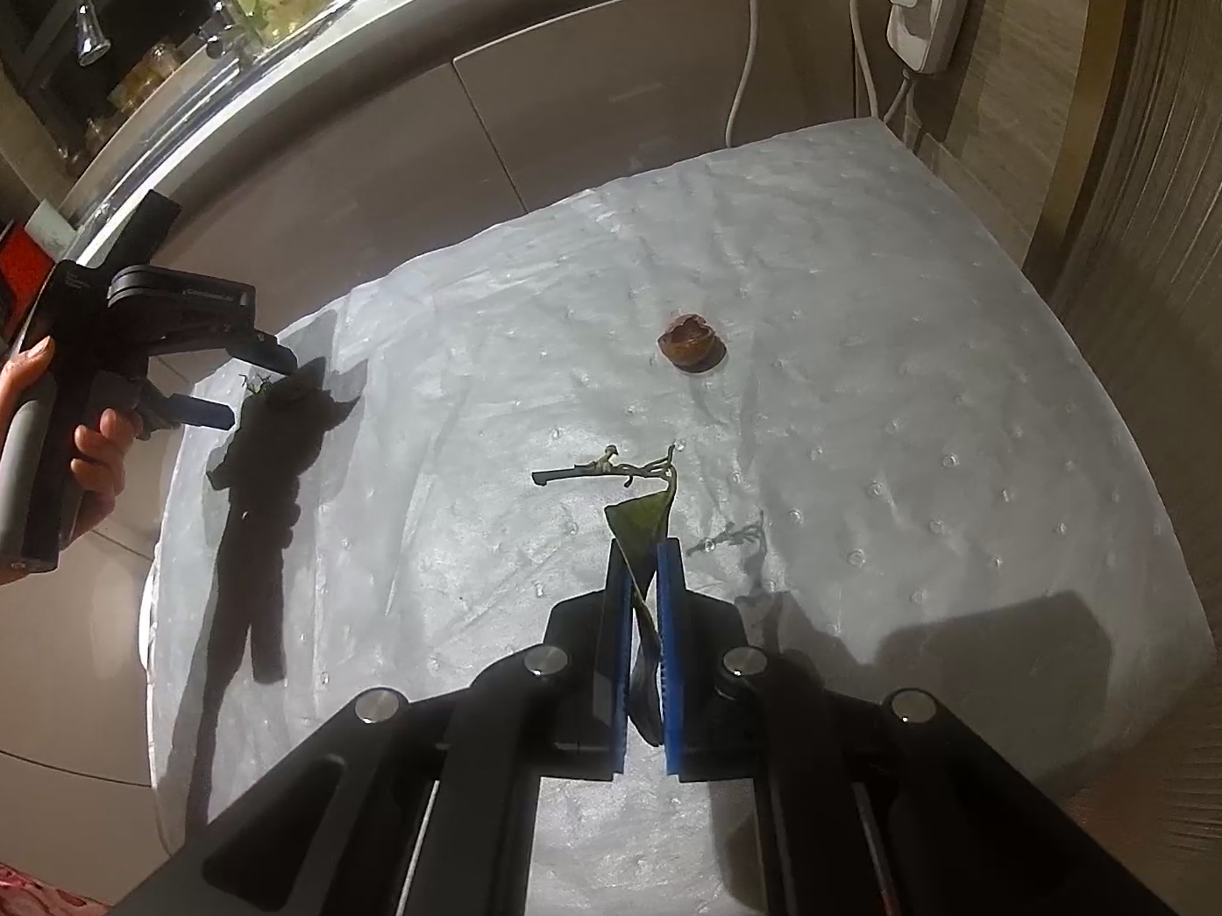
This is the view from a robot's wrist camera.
Query: The brown nut shell and the green leaf scrap: which is further from the camera?
Result: brown nut shell
Query: Please work out how wide the brown nut shell is. Use centimetres. Just the number.
Result: 2.6
Query: What's the depth of the pale twig in this frame (centimetres)? Just the number.
Result: 21.6
Query: What is the depth value of the white dimpled sheet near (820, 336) (centimetres)? Just the number.
Result: 23.0
